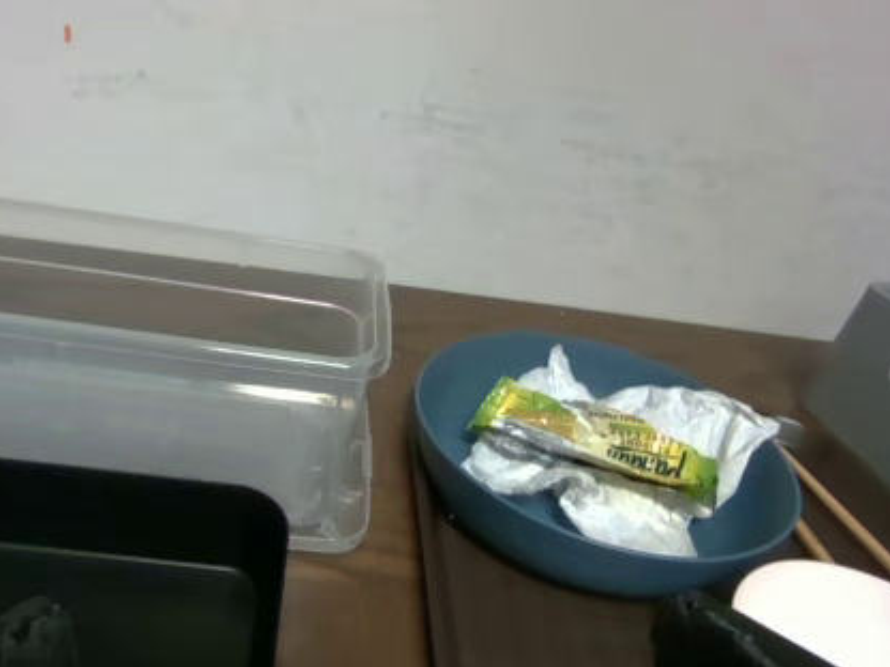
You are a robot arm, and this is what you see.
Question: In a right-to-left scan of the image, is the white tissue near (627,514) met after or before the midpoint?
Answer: before

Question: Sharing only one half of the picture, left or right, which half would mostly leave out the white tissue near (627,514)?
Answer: left

